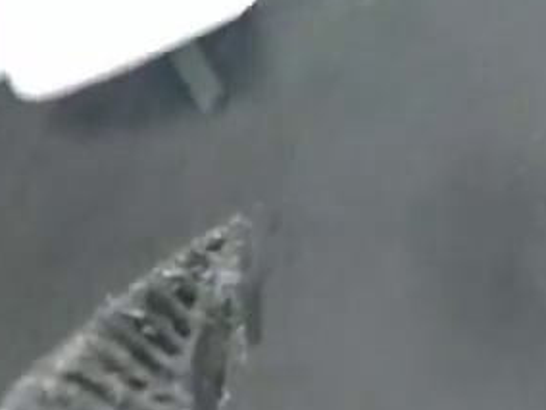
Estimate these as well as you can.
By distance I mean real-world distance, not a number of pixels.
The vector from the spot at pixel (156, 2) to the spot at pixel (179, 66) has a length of 2.6 centimetres.
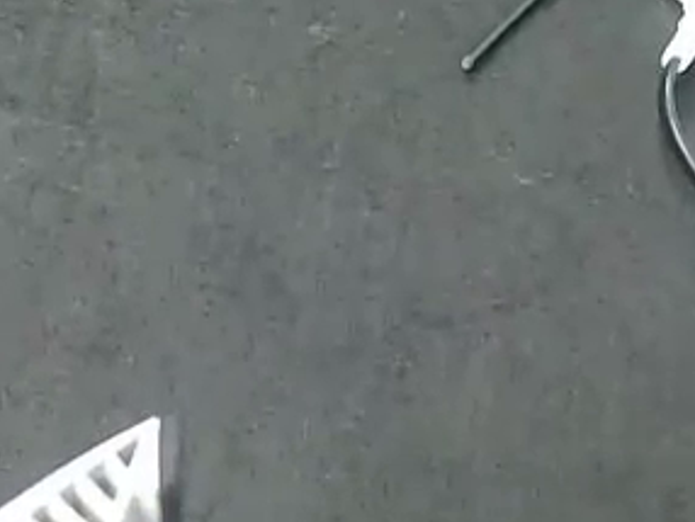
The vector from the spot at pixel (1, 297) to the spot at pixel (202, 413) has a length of 5.9 centimetres.
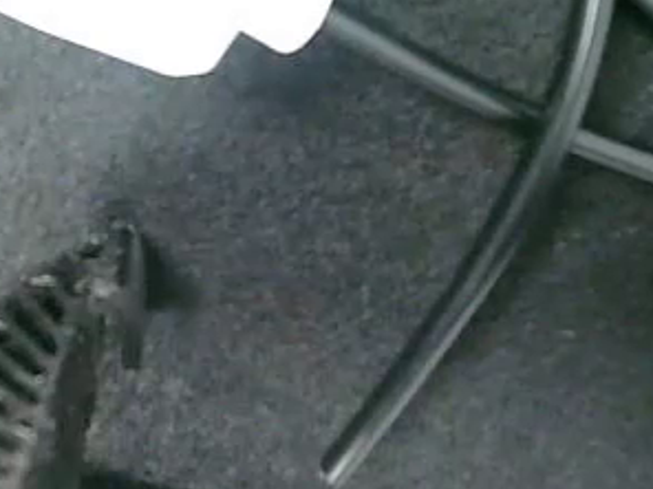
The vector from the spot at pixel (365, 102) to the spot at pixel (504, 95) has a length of 1.5 centimetres.
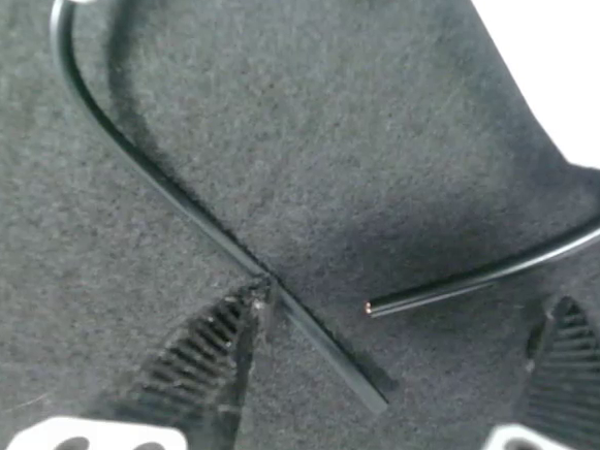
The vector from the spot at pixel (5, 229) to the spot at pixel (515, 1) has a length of 11.4 centimetres.
